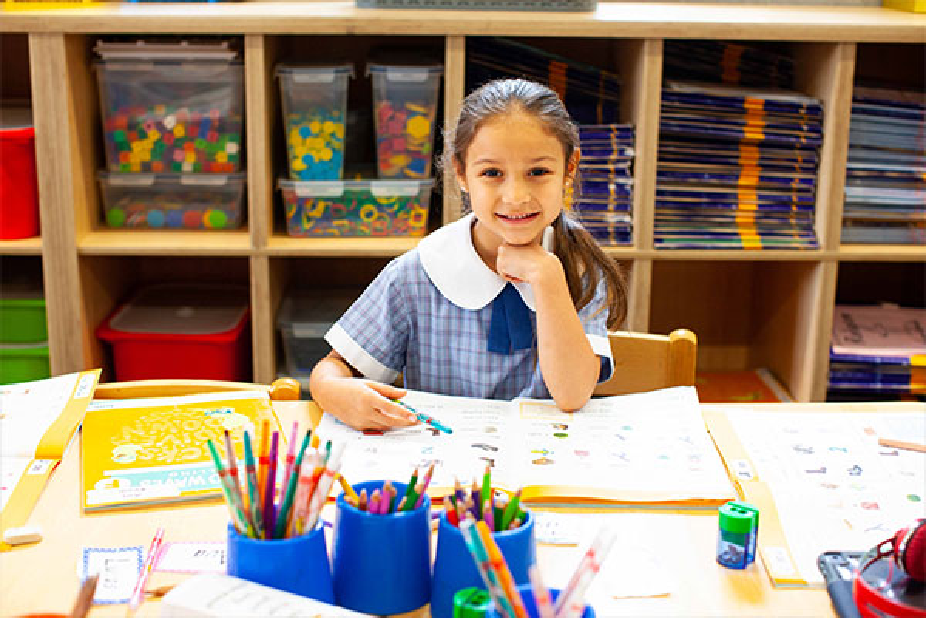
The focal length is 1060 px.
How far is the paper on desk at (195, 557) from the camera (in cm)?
97.5
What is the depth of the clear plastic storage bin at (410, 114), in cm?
221.3
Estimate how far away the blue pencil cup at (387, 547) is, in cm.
88.0
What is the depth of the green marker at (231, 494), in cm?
83.9
